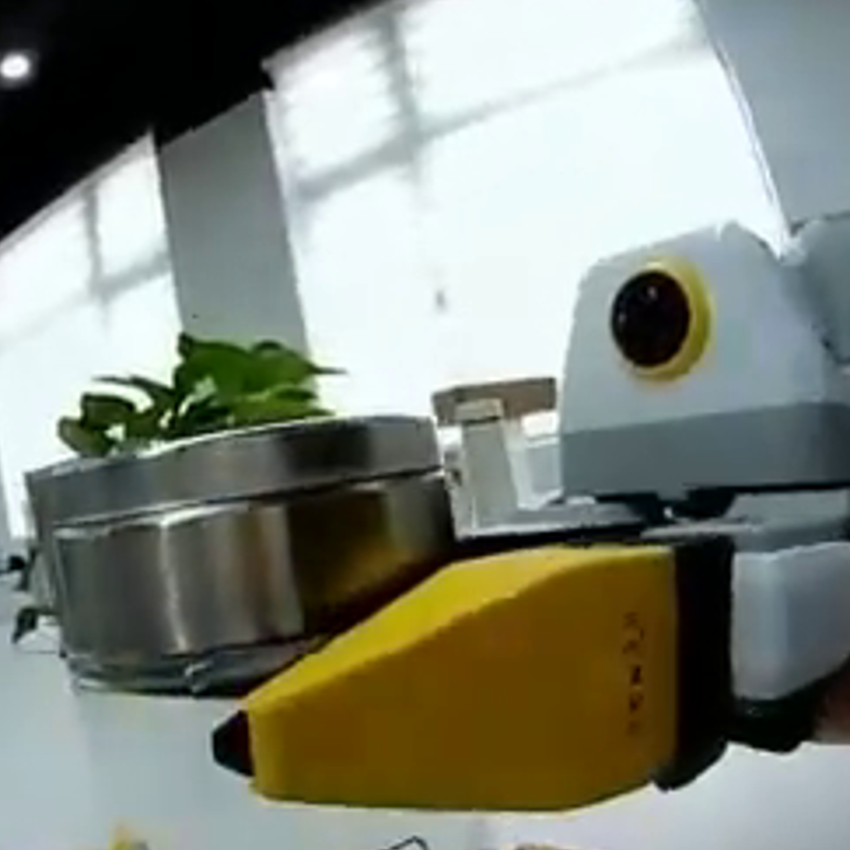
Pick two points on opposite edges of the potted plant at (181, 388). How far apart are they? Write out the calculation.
Physical size ≈ 33.7 cm
Opposite edges: (67, 412), (317, 361)
Size in the image = √((317 - 67)² + (412 - 361)²) = 255 px
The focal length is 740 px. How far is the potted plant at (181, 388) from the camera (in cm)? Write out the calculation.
Depth = focal length · physical size / size in the image = 740 · 33.7 / 255 = 97.8 cm
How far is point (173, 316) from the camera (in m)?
3.123
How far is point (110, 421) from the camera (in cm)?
91.4
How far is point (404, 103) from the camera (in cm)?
233.5
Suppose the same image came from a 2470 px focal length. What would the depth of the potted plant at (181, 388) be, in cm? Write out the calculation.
Depth = focal length · physical size / size in the image = 2470 · 33.7 / 255 = 326.4 cm
